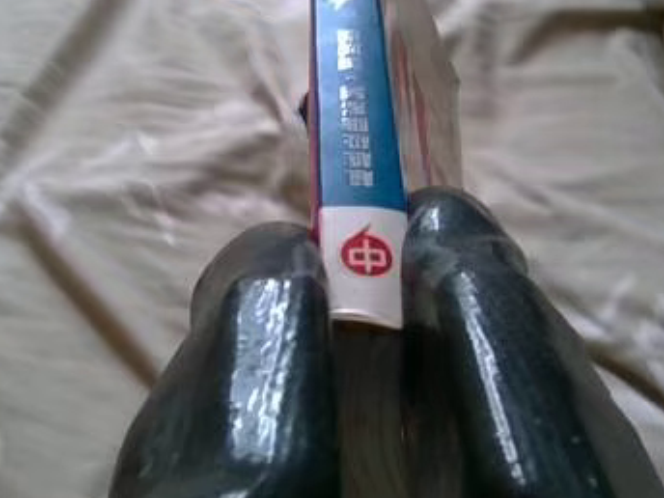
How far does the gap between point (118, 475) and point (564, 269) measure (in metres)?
0.316

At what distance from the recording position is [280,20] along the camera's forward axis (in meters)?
0.530

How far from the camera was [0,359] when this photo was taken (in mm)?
353

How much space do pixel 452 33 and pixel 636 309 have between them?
0.237 m

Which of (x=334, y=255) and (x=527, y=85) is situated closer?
(x=334, y=255)

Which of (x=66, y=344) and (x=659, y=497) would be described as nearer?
(x=659, y=497)

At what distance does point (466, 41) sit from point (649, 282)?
21.7cm

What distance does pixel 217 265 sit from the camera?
0.086 m

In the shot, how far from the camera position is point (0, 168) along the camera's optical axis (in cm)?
44.7

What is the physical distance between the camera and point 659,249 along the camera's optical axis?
0.355 m

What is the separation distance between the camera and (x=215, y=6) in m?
0.552

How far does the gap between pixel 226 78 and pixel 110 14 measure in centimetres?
13.3

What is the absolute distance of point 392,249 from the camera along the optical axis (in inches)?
3.60

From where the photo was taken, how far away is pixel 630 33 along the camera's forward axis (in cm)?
47.6

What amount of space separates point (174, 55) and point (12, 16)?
0.494ft

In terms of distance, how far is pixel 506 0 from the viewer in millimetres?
516

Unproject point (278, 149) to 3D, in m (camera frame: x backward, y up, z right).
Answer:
(-0.429, 0.056, -0.031)

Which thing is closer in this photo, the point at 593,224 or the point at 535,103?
the point at 593,224

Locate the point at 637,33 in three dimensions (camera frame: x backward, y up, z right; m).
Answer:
(-0.474, 0.135, 0.191)

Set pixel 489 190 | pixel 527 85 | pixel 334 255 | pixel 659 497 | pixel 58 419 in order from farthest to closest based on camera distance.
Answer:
pixel 527 85 → pixel 489 190 → pixel 58 419 → pixel 334 255 → pixel 659 497

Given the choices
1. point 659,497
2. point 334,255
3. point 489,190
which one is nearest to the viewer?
point 659,497

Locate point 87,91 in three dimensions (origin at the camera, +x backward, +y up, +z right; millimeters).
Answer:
(-495, 102, -159)

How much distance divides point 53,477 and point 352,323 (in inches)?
10.64
